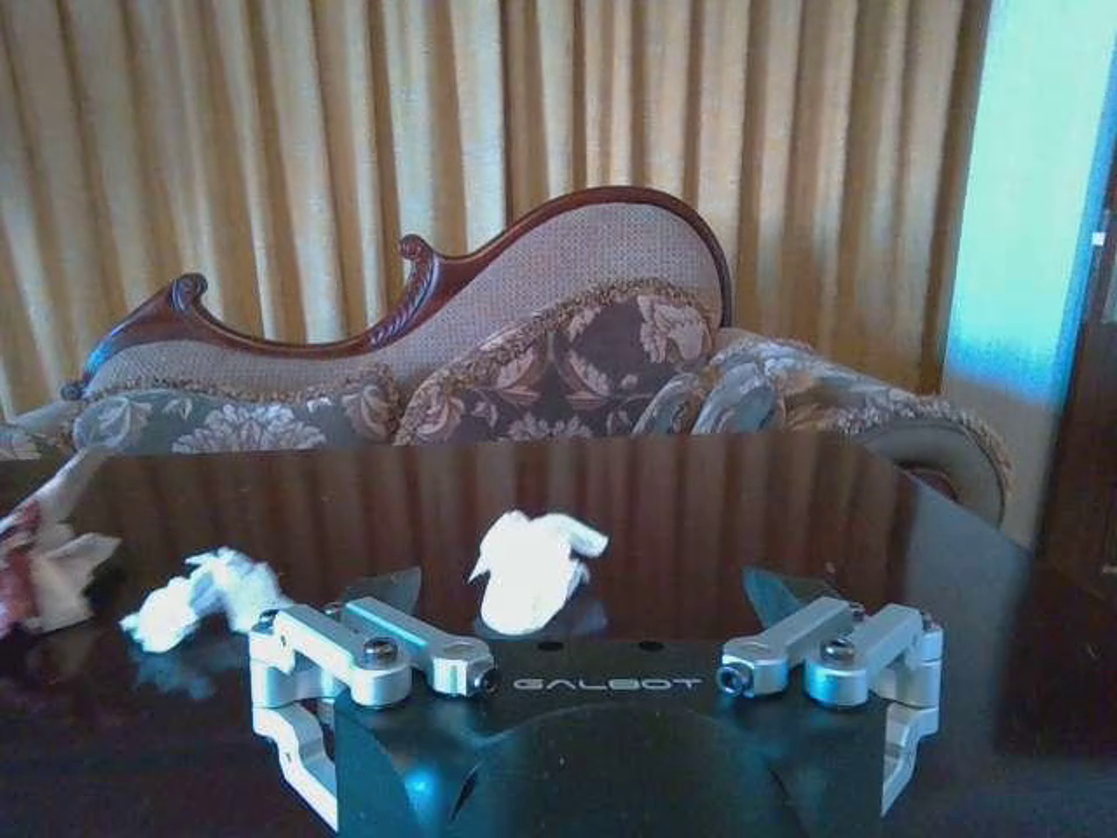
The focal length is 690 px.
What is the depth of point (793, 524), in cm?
44.9
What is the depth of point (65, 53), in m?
1.979
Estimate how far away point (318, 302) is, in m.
2.230
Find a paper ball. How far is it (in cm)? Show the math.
Position in the image: (527, 566)
Edges: (480, 545), (572, 596)
Span in the image = sqrt((572 - 480)^2 + (596 - 545)^2) = 105 px
Physical span ≈ 5.7 cm
Depth = focal length * physical span / span in the image = 690 * 5.7 / 105 = 37.5 cm
